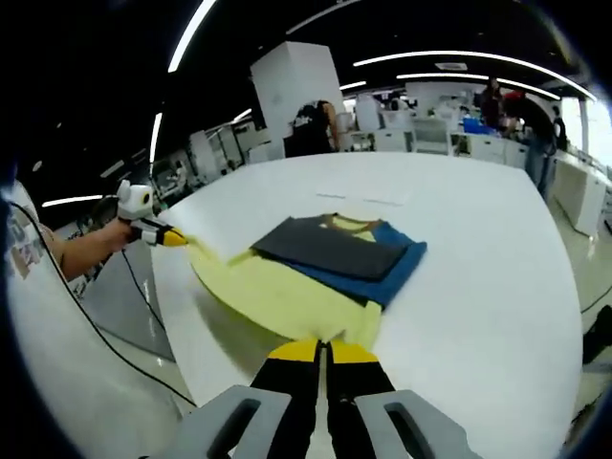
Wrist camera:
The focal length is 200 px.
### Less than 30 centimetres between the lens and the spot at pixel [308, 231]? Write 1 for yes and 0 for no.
0

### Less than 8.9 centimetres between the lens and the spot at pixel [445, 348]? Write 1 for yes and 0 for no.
0

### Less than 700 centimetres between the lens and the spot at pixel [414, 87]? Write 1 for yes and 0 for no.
1

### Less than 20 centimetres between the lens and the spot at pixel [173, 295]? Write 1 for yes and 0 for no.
0

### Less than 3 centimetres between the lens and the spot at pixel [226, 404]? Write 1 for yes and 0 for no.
0

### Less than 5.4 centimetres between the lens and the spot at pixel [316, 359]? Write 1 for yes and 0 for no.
0

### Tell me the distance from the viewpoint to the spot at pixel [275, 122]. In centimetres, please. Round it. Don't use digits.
three hundred nine centimetres

